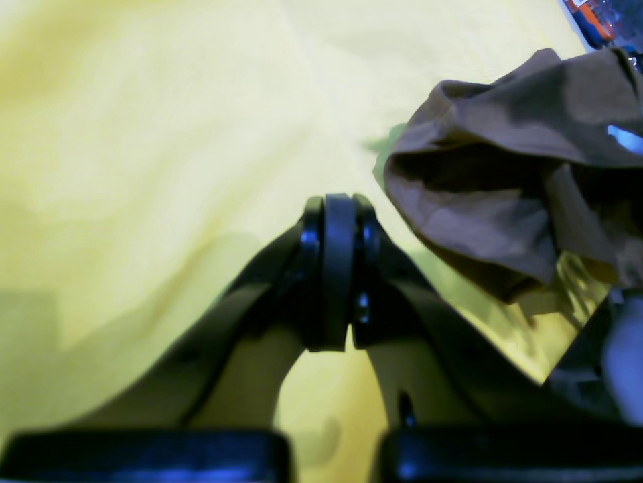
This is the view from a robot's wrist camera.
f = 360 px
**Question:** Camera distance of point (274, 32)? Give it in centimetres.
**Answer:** 21.5cm

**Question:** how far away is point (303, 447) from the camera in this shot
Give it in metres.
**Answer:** 0.146m

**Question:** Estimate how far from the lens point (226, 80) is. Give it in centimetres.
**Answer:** 18.7cm

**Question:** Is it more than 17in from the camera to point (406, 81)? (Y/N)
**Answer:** N

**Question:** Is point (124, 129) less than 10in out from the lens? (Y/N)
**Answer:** Y

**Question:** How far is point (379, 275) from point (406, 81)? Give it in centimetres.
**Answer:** 22.8cm

